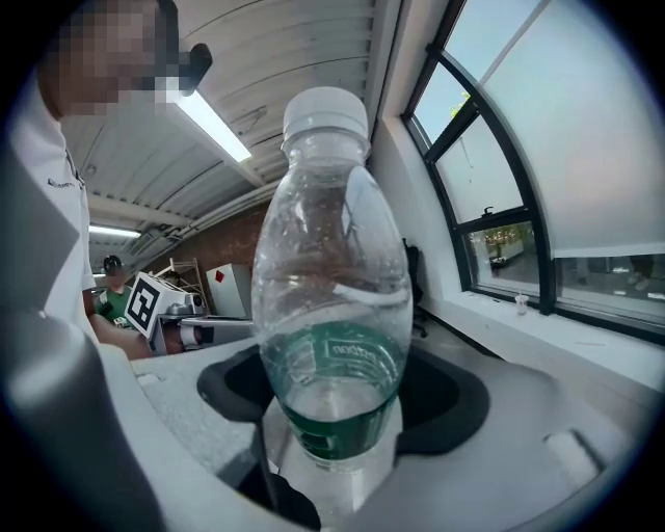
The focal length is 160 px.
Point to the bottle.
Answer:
[330,302]

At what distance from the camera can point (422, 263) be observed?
175.6 cm

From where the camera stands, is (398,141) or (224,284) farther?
(224,284)

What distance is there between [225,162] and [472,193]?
8.169 ft

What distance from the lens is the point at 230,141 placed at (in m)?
1.070

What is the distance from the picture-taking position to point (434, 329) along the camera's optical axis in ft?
5.115

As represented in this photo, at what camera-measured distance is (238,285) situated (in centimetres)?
200.2

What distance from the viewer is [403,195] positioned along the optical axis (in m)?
1.676

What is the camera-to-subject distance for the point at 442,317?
1.560 m

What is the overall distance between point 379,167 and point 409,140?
2.210 feet

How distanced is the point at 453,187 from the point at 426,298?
1.326 metres

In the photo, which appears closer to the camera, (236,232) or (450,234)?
(450,234)

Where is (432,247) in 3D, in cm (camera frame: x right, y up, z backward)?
(92.4, 15.9, -144.3)

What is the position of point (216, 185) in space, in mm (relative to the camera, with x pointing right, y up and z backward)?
(-1890, 1206, -1939)

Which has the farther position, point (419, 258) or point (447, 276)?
point (419, 258)

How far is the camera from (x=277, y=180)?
2.468 m

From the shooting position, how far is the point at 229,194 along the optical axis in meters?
2.317

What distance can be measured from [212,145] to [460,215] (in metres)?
2.482
